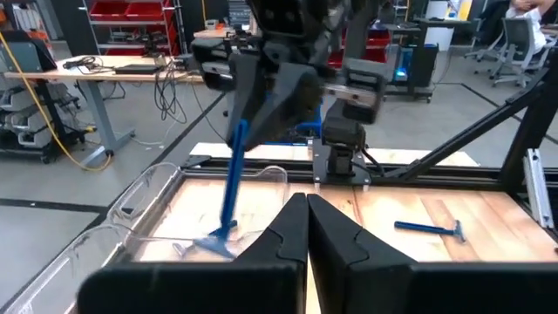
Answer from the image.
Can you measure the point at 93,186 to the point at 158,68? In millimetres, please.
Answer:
around 1006 mm
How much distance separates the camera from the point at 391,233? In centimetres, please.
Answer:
around 50.8 cm
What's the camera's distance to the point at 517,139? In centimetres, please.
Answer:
around 56.5 cm
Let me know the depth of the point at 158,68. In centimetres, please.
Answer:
around 193.6 cm
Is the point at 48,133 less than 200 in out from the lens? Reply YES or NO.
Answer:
YES
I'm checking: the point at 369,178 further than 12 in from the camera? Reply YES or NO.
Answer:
YES
